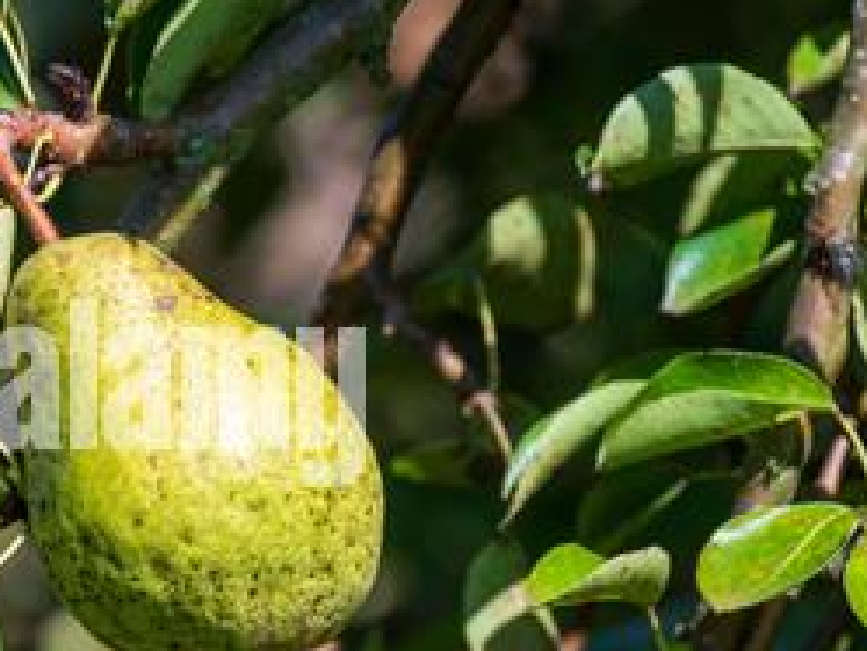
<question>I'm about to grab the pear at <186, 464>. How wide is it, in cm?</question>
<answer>6.1 centimetres</answer>
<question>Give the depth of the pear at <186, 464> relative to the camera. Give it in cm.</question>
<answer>75.7 centimetres</answer>
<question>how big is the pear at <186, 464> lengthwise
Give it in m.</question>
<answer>0.088 metres</answer>
